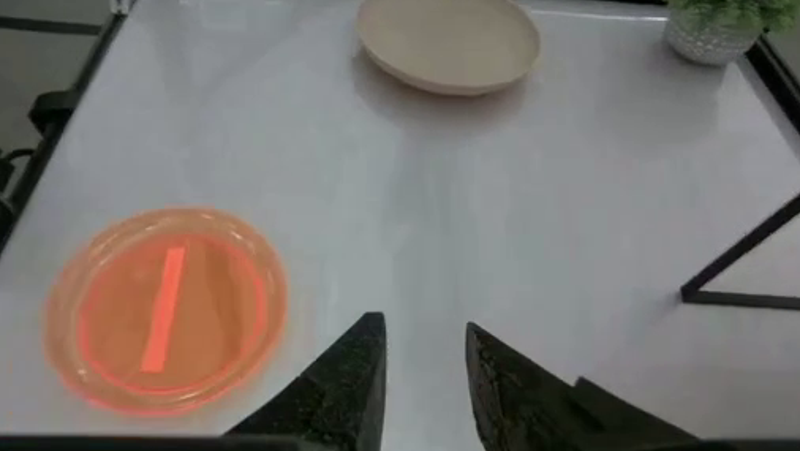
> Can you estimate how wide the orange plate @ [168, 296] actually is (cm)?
about 15.5 cm
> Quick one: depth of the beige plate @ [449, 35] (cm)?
about 58.2 cm
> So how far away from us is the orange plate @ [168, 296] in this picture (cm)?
about 35.8 cm
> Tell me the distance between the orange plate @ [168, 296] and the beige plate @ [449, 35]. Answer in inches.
about 16.6 in
